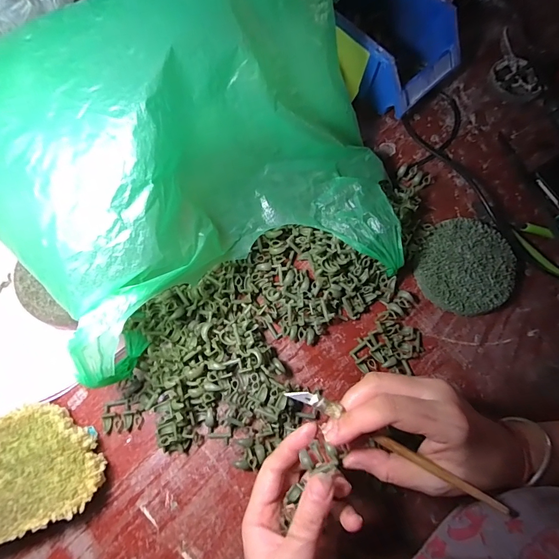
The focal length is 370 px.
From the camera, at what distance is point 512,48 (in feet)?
1.722

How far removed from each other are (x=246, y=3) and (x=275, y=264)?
0.725 feet

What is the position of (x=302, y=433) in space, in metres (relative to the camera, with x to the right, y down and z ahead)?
(0.018, 0.120, 0.287)

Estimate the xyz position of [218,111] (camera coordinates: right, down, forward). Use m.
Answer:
(-0.047, -0.129, 0.283)

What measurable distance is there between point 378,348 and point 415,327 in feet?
0.167

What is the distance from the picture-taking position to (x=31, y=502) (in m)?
0.288

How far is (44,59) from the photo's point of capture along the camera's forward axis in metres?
0.229

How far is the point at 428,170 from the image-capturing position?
17.75 inches

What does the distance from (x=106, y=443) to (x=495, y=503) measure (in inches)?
12.44

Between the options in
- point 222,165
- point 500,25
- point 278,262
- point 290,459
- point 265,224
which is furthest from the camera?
point 500,25

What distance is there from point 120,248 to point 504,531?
30.9cm

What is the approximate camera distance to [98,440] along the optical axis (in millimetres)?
338

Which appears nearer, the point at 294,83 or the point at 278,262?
the point at 294,83

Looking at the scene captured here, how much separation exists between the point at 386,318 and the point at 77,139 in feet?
1.004

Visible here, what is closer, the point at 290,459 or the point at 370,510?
the point at 290,459

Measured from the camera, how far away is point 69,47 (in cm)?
23.0

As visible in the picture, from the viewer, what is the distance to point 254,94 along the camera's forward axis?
28.5 centimetres

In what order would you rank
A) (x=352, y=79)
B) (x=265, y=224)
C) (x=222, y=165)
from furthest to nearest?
1. (x=352, y=79)
2. (x=265, y=224)
3. (x=222, y=165)

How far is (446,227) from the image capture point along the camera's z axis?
405 mm

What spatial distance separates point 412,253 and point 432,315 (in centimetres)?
7.0

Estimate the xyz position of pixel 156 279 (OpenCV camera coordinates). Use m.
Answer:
(-0.088, 0.000, 0.262)

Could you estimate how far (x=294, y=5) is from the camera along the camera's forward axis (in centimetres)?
28.7

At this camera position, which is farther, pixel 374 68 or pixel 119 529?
pixel 374 68
